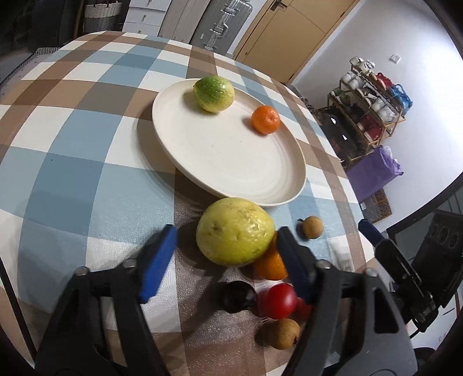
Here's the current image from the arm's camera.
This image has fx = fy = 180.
The estimated depth of the green fruit located at (235,231) from the camera is 99 millimetres.
Side to side, the width of the small orange located at (266,120) is about 41 millimetres.
The green fruit located at (235,231) is roughly 47 millimetres across.
From the camera's viewpoint, the closer of the small orange located at (266,120) and the cream plate is the cream plate.
